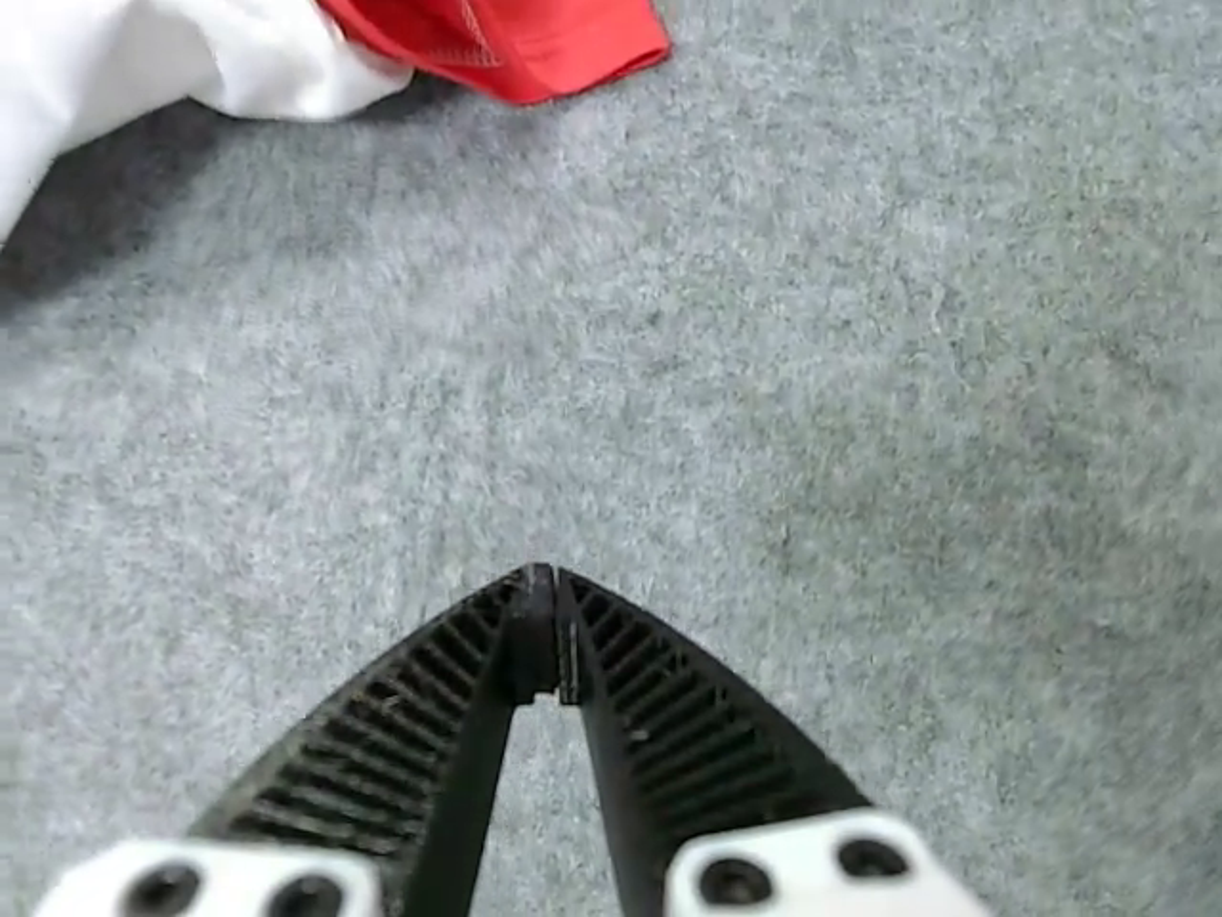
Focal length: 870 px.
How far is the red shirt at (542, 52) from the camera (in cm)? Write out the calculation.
Physical size ≈ 7.9 cm
Edge pixels: (375, 52), (669, 52)
Apparent size = 669 - 375 = 294 px
Distance = focal length * physical size / apparent size = 870 * 7.9 / 294 = 23.4 cm
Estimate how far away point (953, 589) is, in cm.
21.6
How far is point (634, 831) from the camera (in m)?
0.083
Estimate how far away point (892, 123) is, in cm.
23.2
